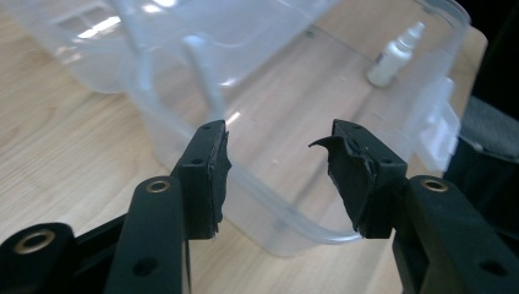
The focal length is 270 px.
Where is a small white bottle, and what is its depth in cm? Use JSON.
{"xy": [393, 58], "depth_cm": 31.8}
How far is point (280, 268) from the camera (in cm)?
21.9
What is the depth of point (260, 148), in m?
0.27
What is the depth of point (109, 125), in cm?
25.5
